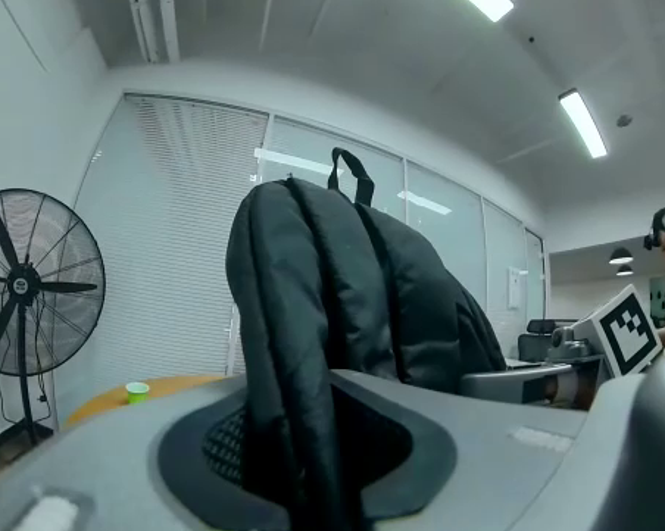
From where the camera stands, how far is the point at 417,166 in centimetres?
176.4

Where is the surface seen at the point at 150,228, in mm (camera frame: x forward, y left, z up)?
(927, 951, 198)

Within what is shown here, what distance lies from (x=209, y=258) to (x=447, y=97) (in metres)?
2.97

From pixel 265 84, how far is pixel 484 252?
2.39 m

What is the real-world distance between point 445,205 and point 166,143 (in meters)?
2.14

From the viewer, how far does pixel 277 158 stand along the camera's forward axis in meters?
1.27

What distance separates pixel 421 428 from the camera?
0.06 metres

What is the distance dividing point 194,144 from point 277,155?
1.680ft

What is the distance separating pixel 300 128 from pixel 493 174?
2345 millimetres

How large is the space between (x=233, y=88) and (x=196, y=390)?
5.846 feet

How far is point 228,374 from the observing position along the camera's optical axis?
101.8cm

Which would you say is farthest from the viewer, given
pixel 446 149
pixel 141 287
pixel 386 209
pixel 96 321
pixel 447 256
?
pixel 446 149

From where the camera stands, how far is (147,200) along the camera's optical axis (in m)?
0.93

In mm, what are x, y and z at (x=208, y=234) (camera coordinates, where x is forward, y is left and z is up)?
(1058, 659, 168)

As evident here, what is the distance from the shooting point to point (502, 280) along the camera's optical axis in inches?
83.36

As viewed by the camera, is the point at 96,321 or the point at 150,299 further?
the point at 150,299

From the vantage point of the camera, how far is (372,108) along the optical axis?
5.358ft

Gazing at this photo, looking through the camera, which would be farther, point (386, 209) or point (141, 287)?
point (386, 209)

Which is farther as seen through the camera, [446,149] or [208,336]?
[446,149]

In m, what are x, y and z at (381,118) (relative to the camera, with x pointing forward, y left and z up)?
(1.657, -0.441, 1.216)

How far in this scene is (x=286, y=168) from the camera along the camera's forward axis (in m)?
1.29

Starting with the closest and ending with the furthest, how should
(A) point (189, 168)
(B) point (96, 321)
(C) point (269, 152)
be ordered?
1. (B) point (96, 321)
2. (A) point (189, 168)
3. (C) point (269, 152)

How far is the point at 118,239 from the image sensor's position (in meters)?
0.84
